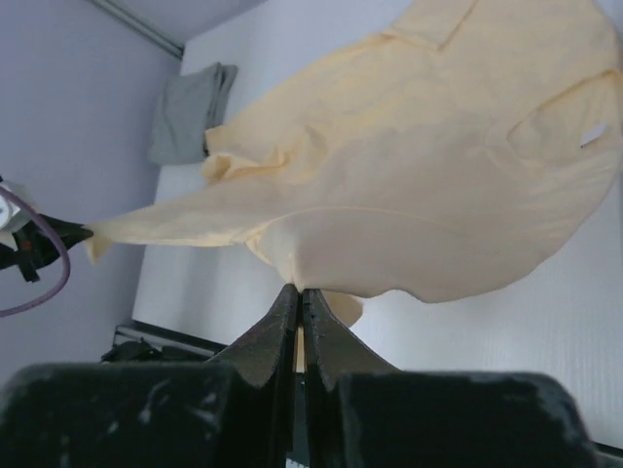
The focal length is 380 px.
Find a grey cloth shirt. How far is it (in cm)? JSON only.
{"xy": [193, 99], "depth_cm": 84.0}
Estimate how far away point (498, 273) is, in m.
0.413
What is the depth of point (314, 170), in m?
0.584
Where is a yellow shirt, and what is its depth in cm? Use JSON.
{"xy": [438, 155], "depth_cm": 46.5}
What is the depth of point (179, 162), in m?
0.842
